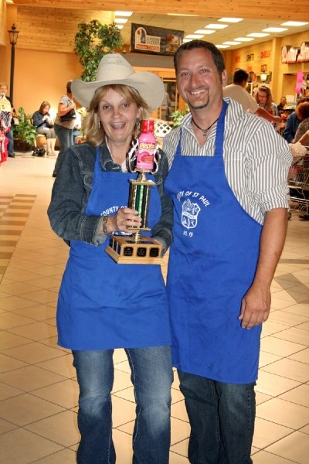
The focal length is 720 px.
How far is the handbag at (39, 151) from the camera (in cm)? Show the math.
Opposite edges: (32, 152), (45, 152)
Physical size ≈ 33.4 cm
Apparent size = 45 − 32 = 13 px
Depth = focal length × physical size ÷ apparent size = 720 × 33.4 ÷ 13 = 1849.8 cm
